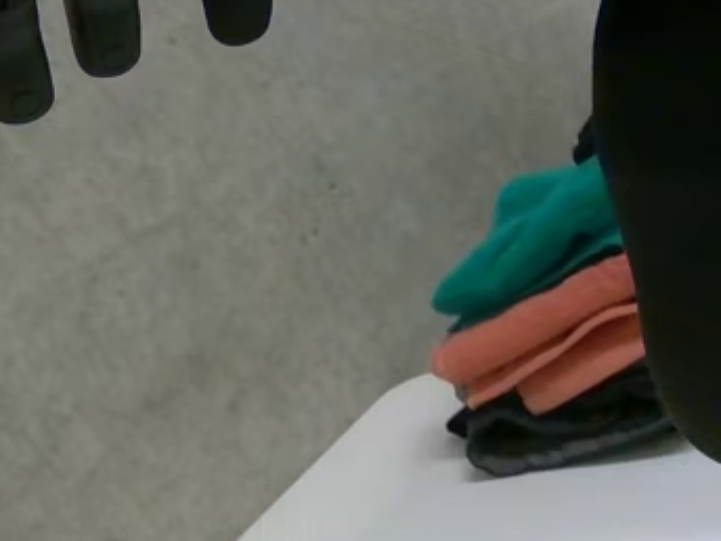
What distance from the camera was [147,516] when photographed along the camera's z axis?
2.330 ft

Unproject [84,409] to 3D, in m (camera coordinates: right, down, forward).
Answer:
(-0.242, 0.122, 0.693)

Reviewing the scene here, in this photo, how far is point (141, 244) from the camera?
789mm

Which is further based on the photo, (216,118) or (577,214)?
(216,118)

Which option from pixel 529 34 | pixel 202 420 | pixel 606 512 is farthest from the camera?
pixel 529 34

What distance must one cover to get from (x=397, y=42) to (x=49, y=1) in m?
0.555

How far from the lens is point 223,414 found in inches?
31.72

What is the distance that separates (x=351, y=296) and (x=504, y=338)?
0.387m

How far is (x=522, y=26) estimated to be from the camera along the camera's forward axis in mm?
1520

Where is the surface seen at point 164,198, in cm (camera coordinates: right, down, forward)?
(-19.8, -7.3, 82.5)

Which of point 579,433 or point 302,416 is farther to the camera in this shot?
point 302,416

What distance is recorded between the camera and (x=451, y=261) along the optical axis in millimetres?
1176

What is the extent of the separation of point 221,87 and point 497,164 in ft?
1.799

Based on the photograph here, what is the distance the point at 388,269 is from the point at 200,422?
373 millimetres

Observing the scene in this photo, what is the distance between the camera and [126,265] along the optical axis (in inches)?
30.28

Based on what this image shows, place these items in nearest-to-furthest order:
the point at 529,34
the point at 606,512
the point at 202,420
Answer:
the point at 606,512 < the point at 202,420 < the point at 529,34

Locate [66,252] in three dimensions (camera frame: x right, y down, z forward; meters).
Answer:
(-0.266, -0.017, 0.724)

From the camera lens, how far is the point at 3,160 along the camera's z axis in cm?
70.1

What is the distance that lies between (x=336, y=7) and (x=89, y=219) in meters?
0.525

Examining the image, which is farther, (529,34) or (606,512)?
(529,34)

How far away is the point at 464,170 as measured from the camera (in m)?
1.259

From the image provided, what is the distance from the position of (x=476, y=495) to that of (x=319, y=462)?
274 mm

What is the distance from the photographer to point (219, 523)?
0.767 meters
